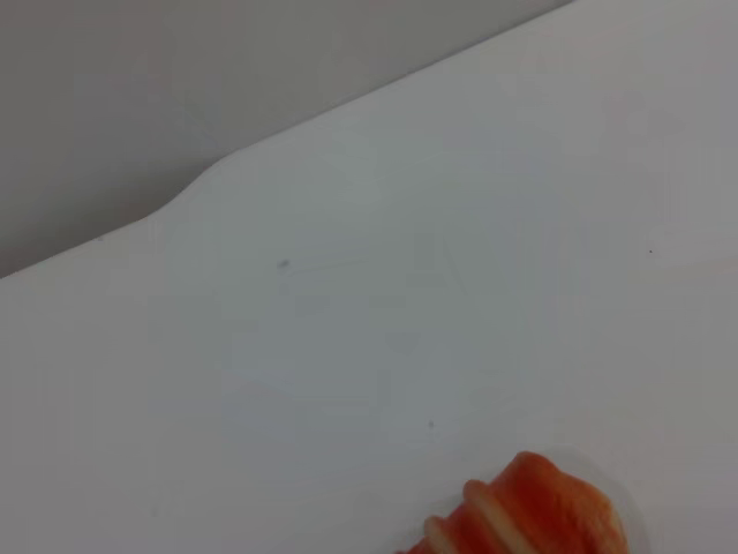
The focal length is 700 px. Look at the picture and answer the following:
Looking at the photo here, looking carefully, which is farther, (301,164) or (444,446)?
(301,164)

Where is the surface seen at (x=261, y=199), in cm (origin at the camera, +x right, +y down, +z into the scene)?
(-6.5, -4.5, 39.4)

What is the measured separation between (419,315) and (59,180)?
24.6cm

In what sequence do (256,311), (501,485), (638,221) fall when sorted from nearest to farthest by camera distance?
(501,485) → (638,221) → (256,311)

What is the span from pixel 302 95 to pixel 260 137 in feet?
0.13

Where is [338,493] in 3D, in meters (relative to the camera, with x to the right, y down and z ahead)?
(-0.015, 0.083, 0.272)

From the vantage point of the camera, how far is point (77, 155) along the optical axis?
0.41 m

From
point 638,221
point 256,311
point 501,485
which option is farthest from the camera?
point 256,311

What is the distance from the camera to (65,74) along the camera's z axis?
14.38 inches

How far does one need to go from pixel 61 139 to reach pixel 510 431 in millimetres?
297

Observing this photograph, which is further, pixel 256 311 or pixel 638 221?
pixel 256 311

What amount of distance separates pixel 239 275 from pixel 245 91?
10.5 cm

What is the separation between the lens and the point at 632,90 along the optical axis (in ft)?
1.09

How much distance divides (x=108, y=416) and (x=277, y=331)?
0.09 m

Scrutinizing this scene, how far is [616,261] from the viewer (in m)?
0.28

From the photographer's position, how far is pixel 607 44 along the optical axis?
35.5 centimetres

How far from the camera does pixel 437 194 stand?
343 millimetres

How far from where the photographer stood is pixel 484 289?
11.80 inches

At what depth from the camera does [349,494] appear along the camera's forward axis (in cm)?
27.0

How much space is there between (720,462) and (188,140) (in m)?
0.32

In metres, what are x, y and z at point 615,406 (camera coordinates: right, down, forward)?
(0.085, 0.045, 0.249)

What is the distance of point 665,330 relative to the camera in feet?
0.85
